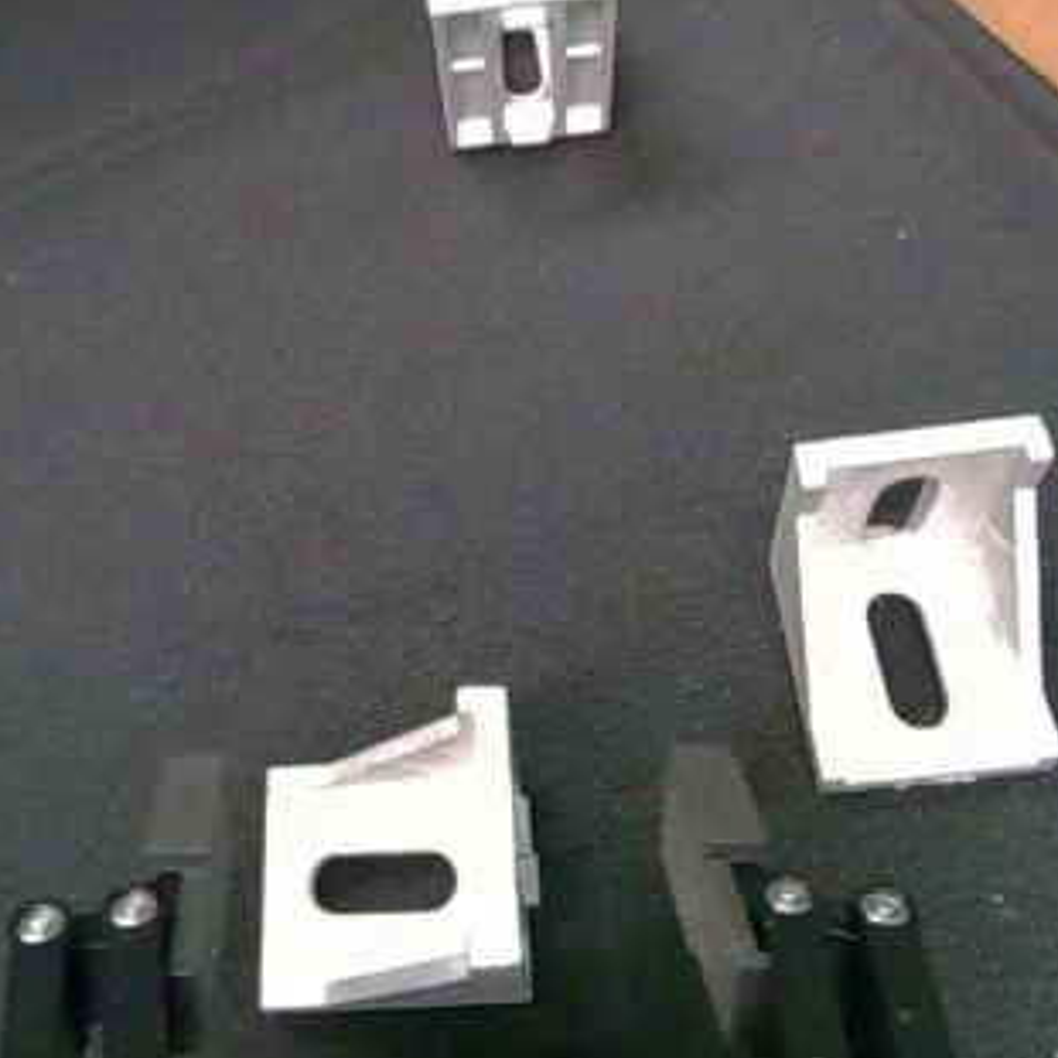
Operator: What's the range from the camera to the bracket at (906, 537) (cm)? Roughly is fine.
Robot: Around 21cm
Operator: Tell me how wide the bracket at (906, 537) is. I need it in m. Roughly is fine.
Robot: Around 0.04m
